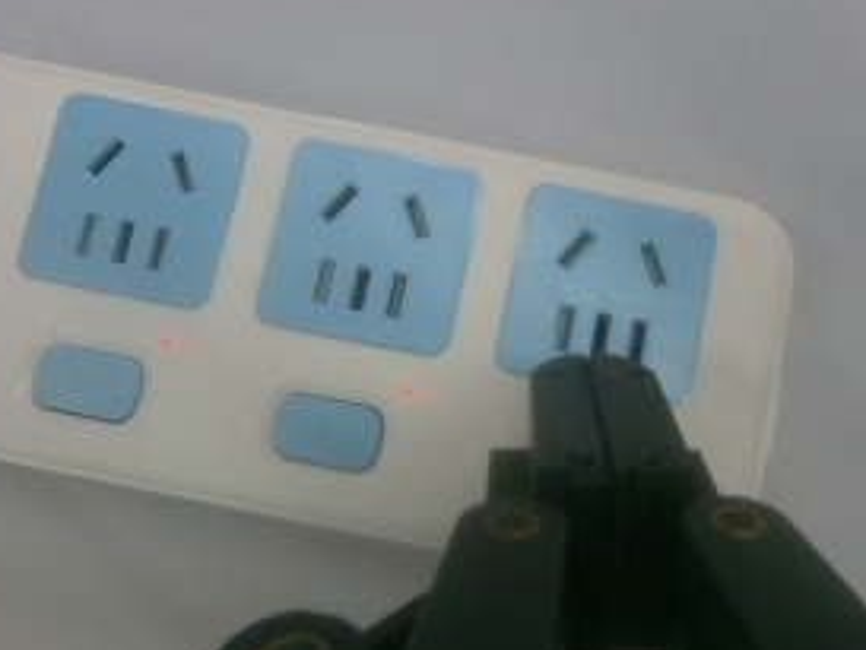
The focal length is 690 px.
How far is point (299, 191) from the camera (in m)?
0.120
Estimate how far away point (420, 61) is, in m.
0.154
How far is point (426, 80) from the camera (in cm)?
15.4
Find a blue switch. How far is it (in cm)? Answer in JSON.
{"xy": [90, 378], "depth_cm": 11.6}
